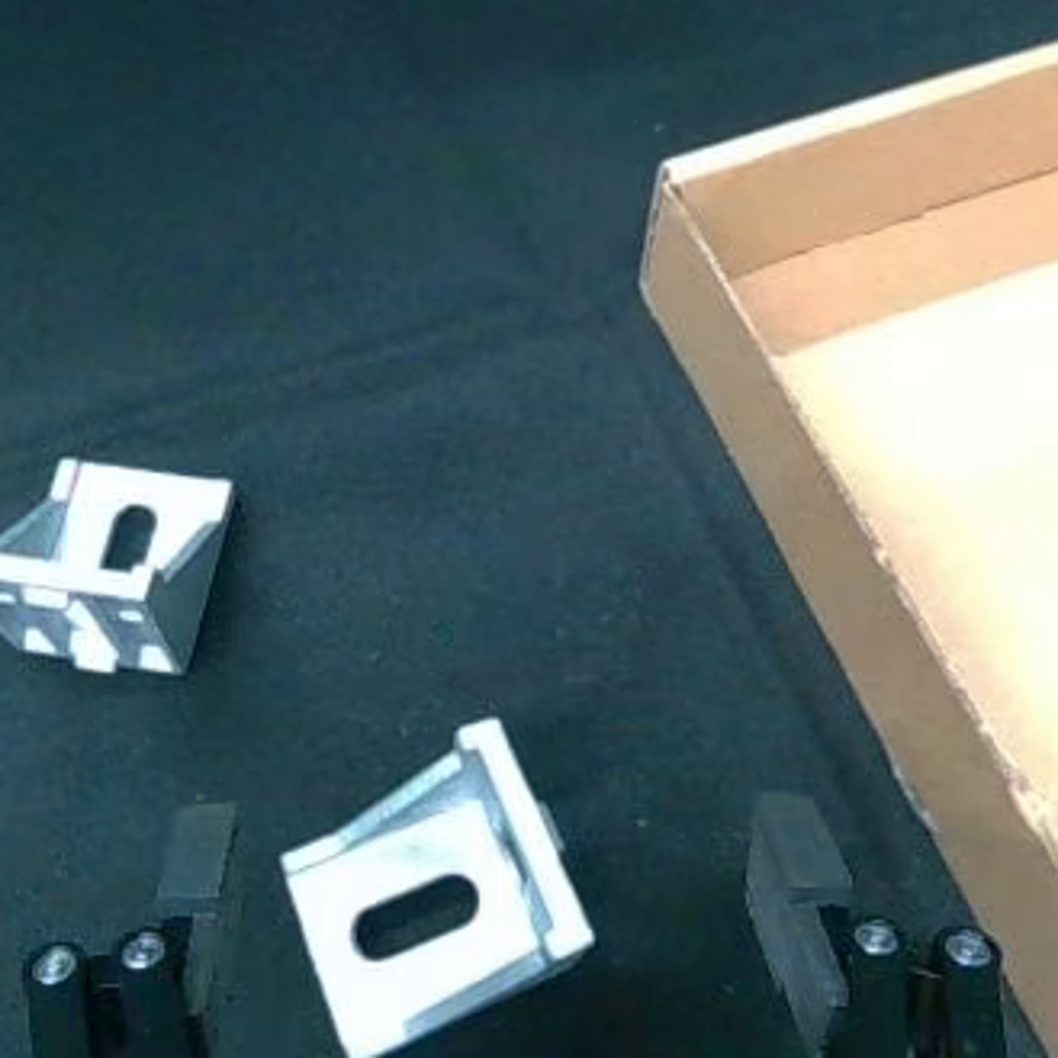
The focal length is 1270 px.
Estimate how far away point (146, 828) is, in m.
0.23
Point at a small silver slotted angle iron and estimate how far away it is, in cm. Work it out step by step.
Pixel: (435, 937)
Edge pixels: (379, 801), (483, 1008)
Apparent size = √((483 - 379)² + (1008 - 801)²) = 232 px
True size ≈ 3.6 cm
Depth = focal length × true size / apparent size = 1270 × 3.6 / 232 = 19.7 cm
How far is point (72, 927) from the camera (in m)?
0.22
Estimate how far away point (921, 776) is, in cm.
21.6
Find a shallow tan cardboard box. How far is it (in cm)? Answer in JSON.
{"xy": [918, 705], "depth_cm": 20.9}
